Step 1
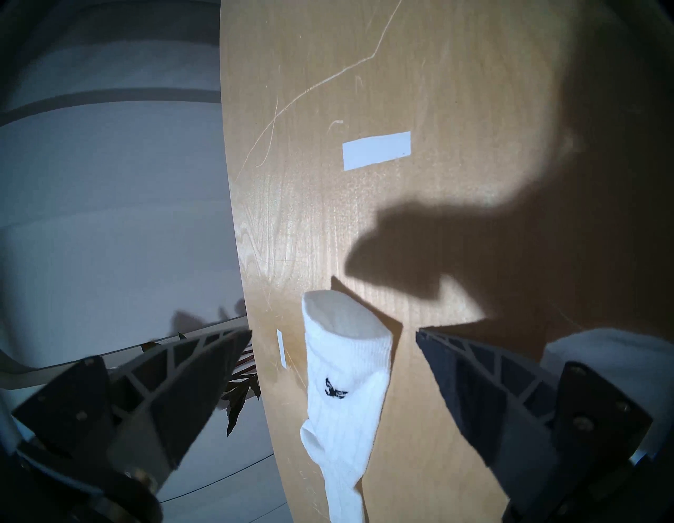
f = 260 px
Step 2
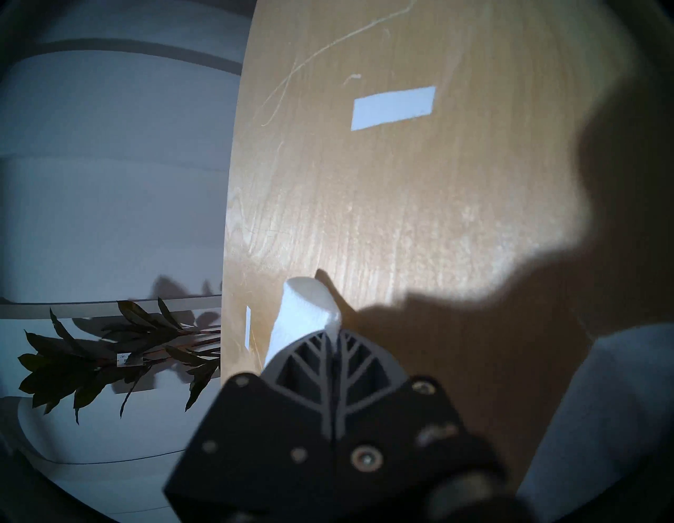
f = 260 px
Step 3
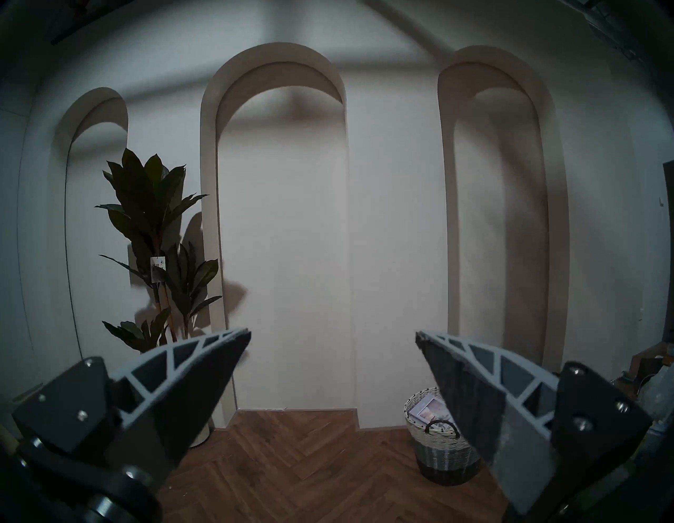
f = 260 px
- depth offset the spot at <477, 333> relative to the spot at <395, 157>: 23.4 centimeters
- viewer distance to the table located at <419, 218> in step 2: 9.0 centimeters
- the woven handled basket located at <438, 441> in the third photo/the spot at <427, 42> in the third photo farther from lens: the spot at <427, 42> in the third photo
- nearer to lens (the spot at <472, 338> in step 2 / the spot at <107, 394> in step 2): the spot at <472, 338> in step 2
